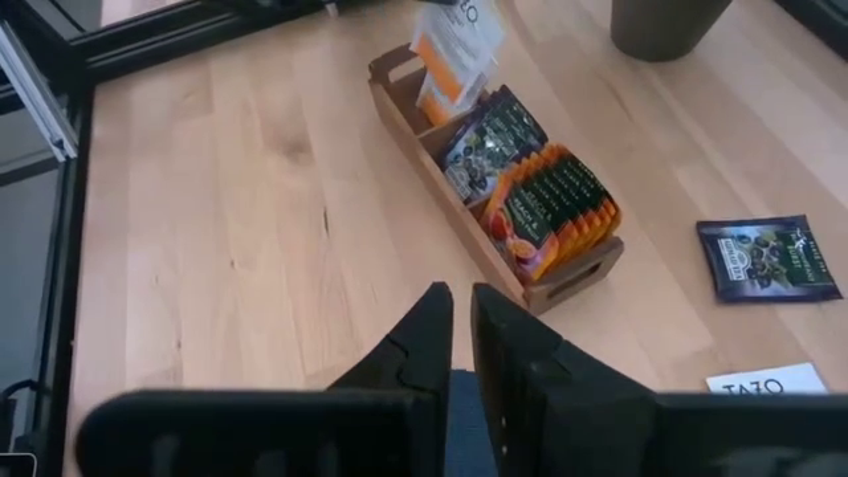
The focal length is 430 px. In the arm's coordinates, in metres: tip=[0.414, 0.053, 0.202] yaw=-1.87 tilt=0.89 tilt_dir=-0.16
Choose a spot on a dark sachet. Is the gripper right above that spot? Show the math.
Dark sachet: pixel (763, 253)
Going straight down, the gripper lands at: (491, 417)
Offset right in the image ≈ 0.206 m
Offset up in the image ≈ 0.106 m
Image right, in the arm's axes = (cos(yaw), sin(yaw)) = (cos(-1.87), sin(-1.87)) = (-0.295, -0.956)
Image up, in the arm's axes = (-sin(yaw), cos(yaw)) = (0.956, -0.295)
Move = offset right * image right + offset up * image up = 0.206 * (-0.295, -0.956) + 0.106 * (0.956, -0.295) = (0.041, -0.228) m
Goal = tip + move = (0.414, 0.053) + (0.041, -0.228) = (0.455, -0.175) m
Distance to move = sqrt(0.041^2 + (-0.228)^2) = 0.232 m
Lined up (within 0.02 m)? 0.232 >= 0.02, so no
